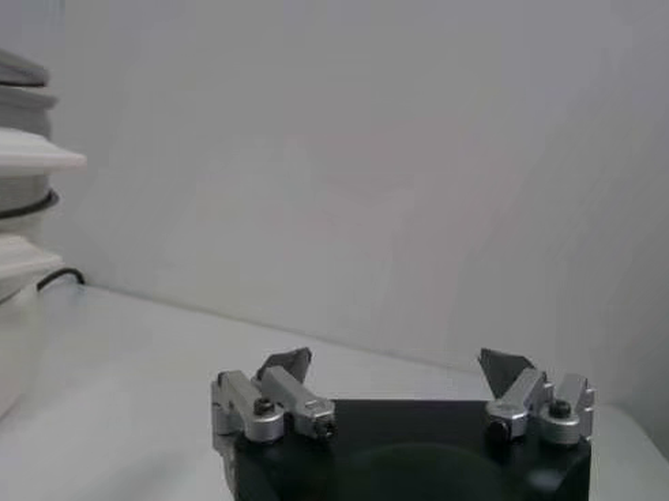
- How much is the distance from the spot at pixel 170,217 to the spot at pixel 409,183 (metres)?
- 0.288 m
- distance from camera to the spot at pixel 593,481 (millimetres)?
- 347 mm
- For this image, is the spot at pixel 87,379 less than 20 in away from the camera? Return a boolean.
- True
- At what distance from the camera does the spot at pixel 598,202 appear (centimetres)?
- 44.6 cm
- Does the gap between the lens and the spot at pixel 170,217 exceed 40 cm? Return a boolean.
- True
